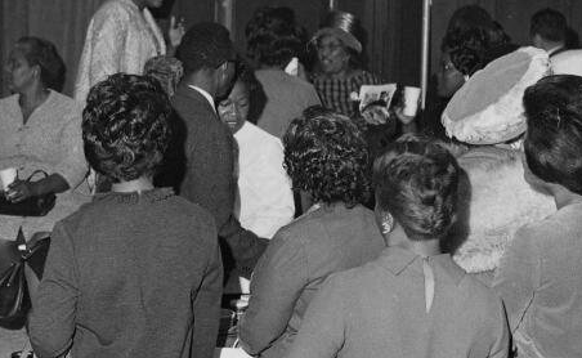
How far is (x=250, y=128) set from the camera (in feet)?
15.5

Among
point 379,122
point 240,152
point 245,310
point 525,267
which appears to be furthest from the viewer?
point 379,122

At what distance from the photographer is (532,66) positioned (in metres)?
3.73

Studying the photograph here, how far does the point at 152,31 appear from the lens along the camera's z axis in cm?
653

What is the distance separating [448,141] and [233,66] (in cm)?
91

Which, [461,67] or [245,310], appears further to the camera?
[461,67]

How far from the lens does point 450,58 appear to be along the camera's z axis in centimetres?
544

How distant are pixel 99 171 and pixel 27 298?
1566mm

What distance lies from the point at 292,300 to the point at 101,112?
2.19 ft

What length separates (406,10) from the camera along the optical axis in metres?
8.71

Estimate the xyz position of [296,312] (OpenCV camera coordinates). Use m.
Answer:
(0.01, 0.33, 3.38)

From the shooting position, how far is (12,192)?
5737 mm

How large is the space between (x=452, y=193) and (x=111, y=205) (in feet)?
2.63

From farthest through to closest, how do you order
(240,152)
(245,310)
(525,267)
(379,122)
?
(379,122) > (240,152) > (245,310) > (525,267)

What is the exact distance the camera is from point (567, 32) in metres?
7.98

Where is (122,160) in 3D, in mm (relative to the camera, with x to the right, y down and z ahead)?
(-395, -44, 3152)

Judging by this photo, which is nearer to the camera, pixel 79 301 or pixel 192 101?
pixel 79 301

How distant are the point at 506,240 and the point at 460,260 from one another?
132mm

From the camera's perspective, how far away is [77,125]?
5925mm

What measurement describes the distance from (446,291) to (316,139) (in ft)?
2.20

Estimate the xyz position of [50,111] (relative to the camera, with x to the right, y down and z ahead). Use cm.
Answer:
(-107, -30, 598)

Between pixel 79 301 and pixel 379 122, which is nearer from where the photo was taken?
pixel 79 301

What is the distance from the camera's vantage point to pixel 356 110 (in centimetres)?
690
